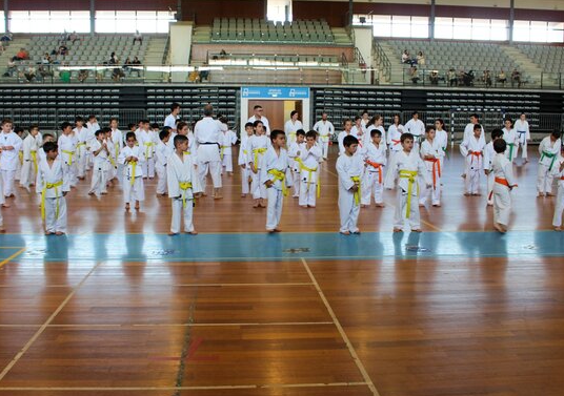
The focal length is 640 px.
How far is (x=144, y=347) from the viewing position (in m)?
5.17

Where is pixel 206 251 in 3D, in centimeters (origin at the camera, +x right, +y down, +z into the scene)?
(-101, 72, 860)

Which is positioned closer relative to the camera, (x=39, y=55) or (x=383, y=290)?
(x=383, y=290)

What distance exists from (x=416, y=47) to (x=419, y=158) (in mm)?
23264

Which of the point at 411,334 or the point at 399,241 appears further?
the point at 399,241

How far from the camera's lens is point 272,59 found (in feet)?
84.9

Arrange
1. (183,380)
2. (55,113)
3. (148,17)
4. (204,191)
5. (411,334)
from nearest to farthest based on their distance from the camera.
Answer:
1. (183,380)
2. (411,334)
3. (204,191)
4. (55,113)
5. (148,17)

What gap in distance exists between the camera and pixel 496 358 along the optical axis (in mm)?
4984

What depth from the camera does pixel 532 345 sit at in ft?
17.3

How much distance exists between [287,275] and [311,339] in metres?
2.09

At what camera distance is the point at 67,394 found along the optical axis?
4.31 m

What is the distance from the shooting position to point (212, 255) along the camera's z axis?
8.37 meters

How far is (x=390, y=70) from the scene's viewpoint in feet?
89.8

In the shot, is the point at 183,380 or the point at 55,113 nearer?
the point at 183,380

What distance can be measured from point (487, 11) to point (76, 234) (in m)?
30.9

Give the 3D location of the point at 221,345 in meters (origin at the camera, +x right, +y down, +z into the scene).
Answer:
(-0.49, 1.19, 5.23)

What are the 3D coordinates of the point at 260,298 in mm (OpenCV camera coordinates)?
(-217, 1016, 6487)

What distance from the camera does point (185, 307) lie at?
6199 mm

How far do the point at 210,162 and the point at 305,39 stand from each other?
18.3 metres

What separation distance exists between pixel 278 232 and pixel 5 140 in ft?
22.0

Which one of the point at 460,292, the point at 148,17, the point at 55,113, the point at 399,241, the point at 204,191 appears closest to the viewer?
the point at 460,292

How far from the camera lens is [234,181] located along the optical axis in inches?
645

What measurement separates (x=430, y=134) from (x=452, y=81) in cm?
1635
